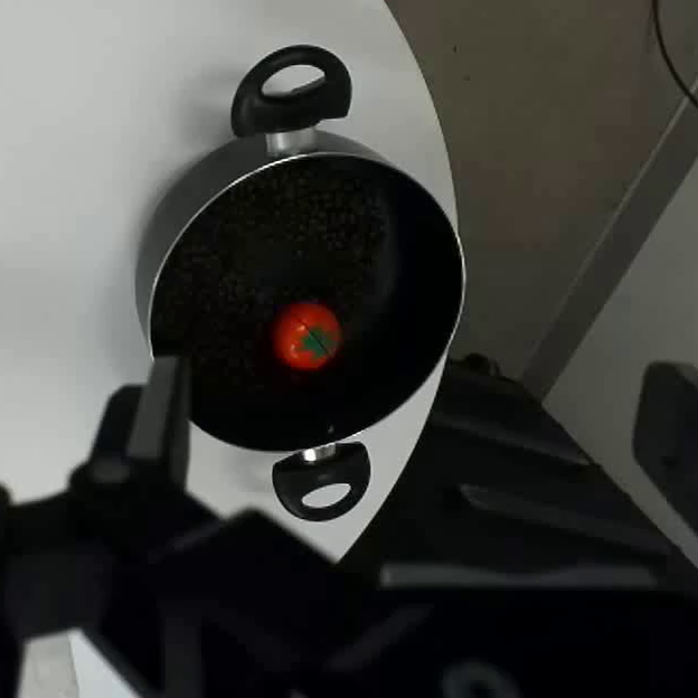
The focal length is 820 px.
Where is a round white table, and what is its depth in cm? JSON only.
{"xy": [31, 105], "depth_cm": 59.1}
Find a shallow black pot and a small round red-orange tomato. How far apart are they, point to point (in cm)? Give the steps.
Shallow black pot: pixel (422, 256), depth ≈ 70.1 cm
Small round red-orange tomato: pixel (307, 336), depth ≈ 68.8 cm
Gap across the image ≈ 12.0 cm
Depth gap = 70.1 − 68.8 = 1.3 cm
Distance = √(gap across the image² + depth gap²) = √(12.0² + 1.3²) = 12.1 cm
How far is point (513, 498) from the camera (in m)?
1.209
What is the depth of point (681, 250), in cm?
149.8
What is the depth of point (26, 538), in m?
0.108
